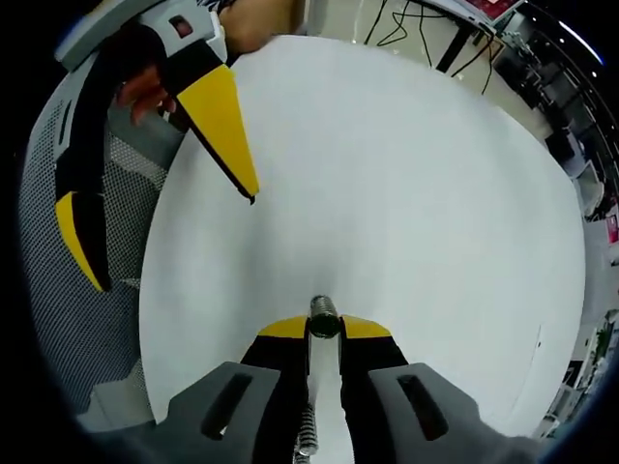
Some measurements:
the spot at pixel column 393, row 143 camera distance:
189 mm
the spot at pixel column 250, row 215 distance to camera:
161 mm
distance from camera to the spot at pixel column 203, row 310:
140 mm
